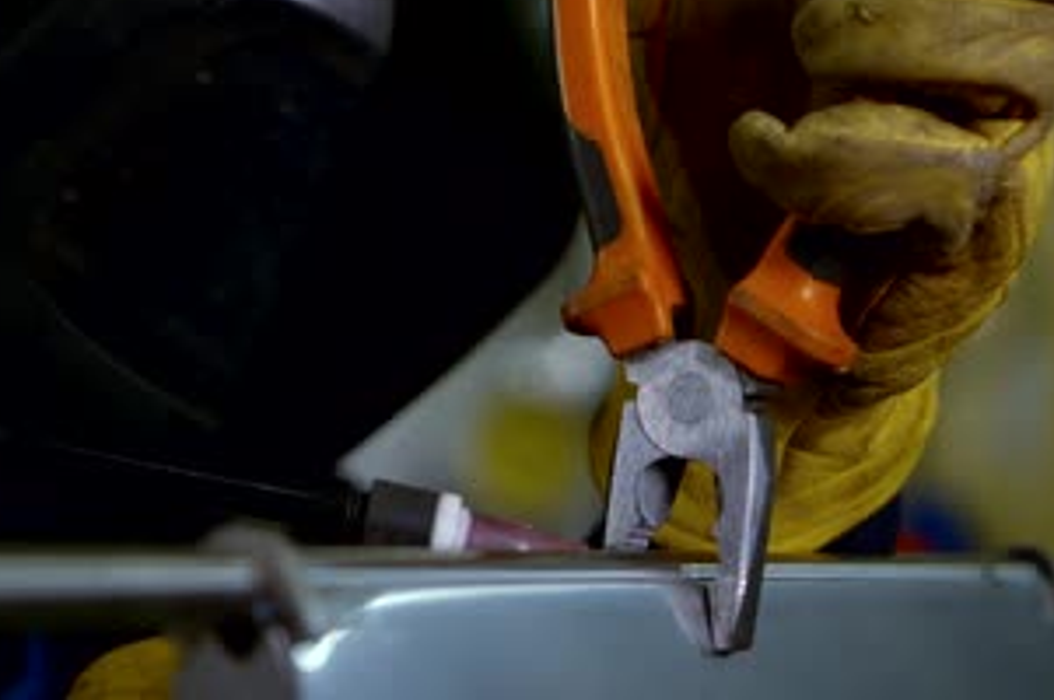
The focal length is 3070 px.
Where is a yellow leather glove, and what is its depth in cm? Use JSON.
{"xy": [852, 82], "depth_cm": 63.4}
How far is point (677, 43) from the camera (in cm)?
75.5
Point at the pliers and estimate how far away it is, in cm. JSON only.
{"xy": [649, 274], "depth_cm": 66.9}
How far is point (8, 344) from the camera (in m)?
0.795
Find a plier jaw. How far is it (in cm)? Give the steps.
Position in the image: (712, 439)
Endpoints: (674, 341), (737, 649)
Apparent size = sqrt((737 - 674)^2 + (649 - 341)^2) = 314 px
Physical size ≈ 6.7 cm
Distance = focal length * physical size / apparent size = 3070 * 6.7 / 314 = 65.5 cm
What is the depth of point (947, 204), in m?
0.623
